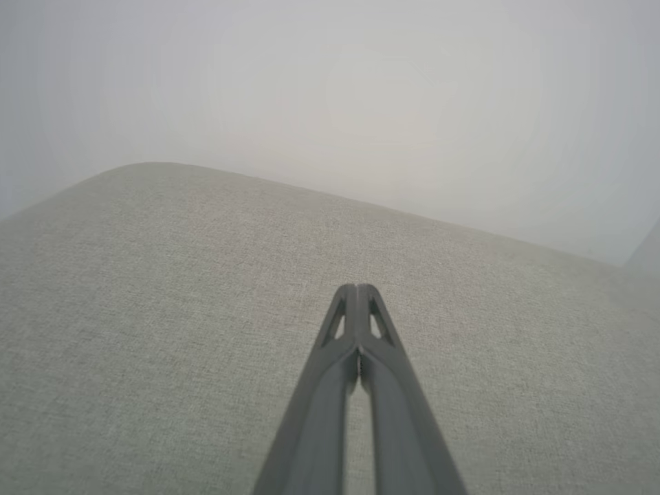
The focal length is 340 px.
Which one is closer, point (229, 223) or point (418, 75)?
point (229, 223)

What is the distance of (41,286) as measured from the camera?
0.895 feet

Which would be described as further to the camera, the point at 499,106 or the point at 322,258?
the point at 499,106

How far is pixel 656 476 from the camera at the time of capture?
0.207 metres

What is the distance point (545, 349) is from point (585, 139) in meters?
0.502

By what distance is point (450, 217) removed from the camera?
683 mm

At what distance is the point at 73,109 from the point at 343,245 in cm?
62.1

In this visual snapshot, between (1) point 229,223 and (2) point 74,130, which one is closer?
(1) point 229,223

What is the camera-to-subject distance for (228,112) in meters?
0.625

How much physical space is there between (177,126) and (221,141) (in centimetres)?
8.3

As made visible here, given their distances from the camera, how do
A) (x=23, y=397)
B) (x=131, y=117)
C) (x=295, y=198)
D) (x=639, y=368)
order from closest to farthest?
(x=23, y=397)
(x=639, y=368)
(x=295, y=198)
(x=131, y=117)

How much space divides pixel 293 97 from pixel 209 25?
0.171 meters

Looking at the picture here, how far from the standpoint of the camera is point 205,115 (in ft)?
2.079

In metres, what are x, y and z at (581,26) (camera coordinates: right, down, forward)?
(0.399, -0.353, 0.475)

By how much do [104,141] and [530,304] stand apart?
78.0 centimetres

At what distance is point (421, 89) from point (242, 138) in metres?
0.340

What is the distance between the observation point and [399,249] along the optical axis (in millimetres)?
388

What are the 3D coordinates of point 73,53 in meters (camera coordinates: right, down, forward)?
(-0.446, -0.338, 0.595)

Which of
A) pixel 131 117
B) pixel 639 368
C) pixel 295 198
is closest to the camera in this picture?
pixel 639 368

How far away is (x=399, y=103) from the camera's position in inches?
22.90

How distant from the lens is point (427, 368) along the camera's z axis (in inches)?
9.87

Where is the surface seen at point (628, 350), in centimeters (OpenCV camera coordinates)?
(29.2, 10.2, 29.8)

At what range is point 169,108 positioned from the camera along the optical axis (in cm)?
63.4
